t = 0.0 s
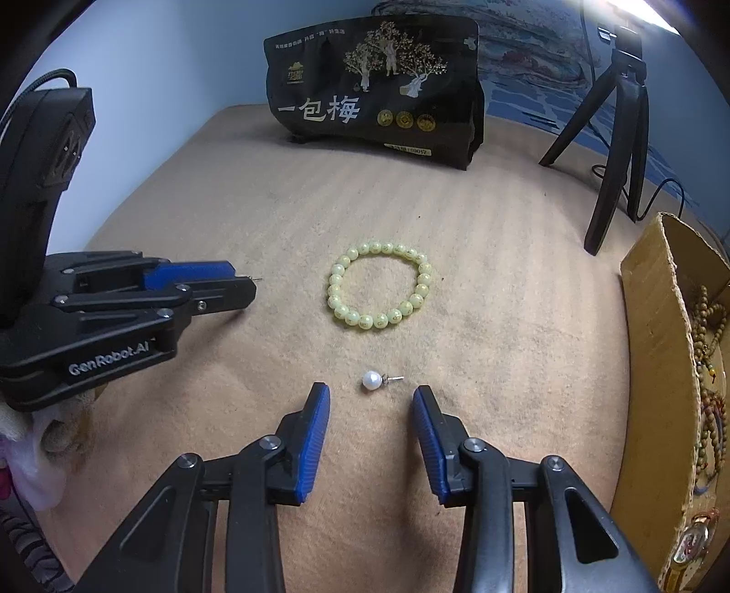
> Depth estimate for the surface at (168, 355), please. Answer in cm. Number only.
9.0
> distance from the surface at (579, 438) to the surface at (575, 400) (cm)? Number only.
2.0
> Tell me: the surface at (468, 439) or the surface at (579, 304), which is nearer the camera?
surface at (468, 439)
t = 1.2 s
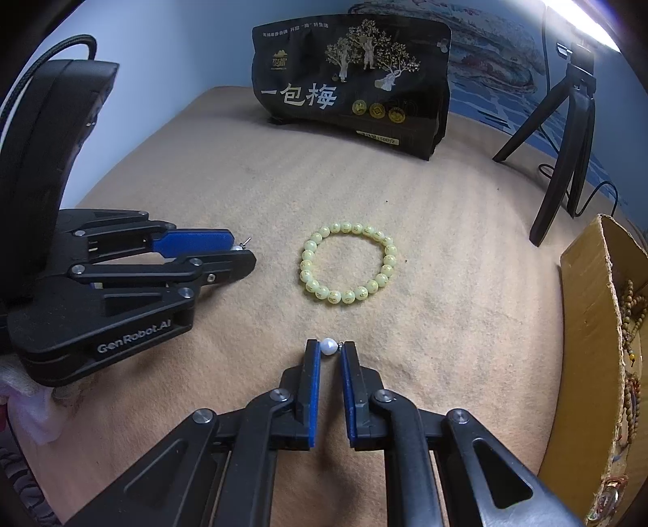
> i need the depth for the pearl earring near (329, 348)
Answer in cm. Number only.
12.4
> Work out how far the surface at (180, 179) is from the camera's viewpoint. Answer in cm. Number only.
22.5
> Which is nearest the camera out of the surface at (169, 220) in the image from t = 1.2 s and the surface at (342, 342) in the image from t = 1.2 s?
surface at (342, 342) in the image from t = 1.2 s
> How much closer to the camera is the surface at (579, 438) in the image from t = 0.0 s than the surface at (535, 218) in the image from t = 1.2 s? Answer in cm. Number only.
7.1
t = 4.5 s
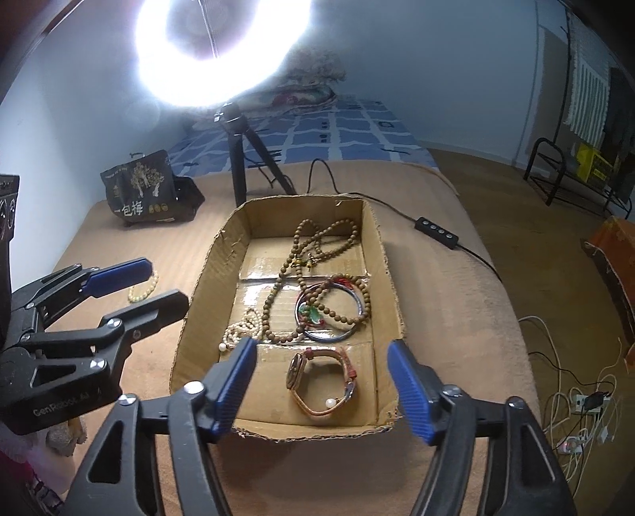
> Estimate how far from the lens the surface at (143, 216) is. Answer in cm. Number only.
38.6
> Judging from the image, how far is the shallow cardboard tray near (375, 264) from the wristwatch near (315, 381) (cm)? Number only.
13.1
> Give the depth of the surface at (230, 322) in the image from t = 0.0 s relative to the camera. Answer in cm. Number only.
15.9
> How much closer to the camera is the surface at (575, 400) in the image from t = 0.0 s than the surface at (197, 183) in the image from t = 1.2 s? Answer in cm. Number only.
10.4
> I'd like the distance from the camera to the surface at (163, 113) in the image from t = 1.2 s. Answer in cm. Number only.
33.2
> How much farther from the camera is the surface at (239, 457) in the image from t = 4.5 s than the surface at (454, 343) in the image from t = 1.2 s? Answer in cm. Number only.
4.3
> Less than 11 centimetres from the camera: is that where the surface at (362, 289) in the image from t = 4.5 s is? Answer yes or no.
No.
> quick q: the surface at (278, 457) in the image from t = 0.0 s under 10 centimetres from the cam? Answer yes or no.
Yes.
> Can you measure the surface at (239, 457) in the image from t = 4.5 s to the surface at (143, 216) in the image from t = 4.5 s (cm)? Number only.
45.4
